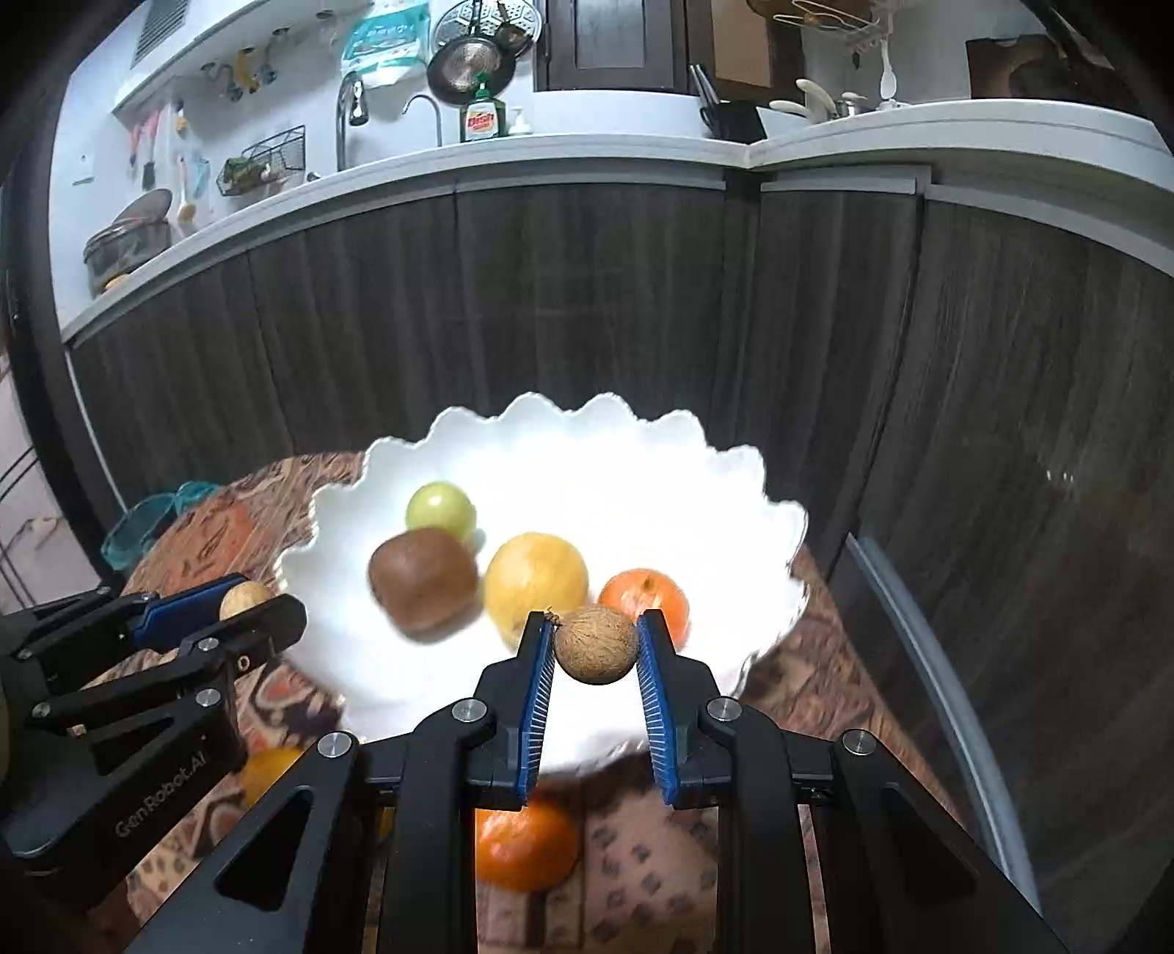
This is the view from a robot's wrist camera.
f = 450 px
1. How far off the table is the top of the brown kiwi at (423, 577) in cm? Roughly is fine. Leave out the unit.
5
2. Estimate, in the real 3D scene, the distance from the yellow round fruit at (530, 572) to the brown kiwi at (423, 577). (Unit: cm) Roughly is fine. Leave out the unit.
6
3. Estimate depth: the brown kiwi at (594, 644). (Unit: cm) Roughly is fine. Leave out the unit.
11
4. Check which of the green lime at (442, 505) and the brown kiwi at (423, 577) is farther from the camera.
green lime
